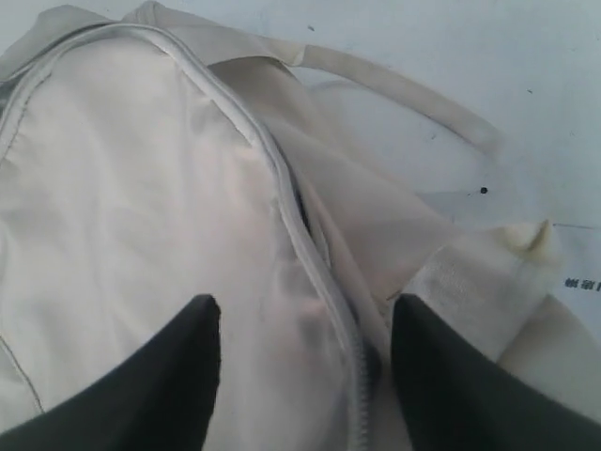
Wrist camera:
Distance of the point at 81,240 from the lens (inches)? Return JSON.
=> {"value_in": 10.8}
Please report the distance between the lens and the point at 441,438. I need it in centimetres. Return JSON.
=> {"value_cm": 8.3}
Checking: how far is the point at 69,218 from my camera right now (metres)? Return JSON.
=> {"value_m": 0.282}
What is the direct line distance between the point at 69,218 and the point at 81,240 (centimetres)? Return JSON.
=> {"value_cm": 1.7}
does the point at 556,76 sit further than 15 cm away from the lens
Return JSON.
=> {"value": true}
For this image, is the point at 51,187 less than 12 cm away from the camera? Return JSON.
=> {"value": false}
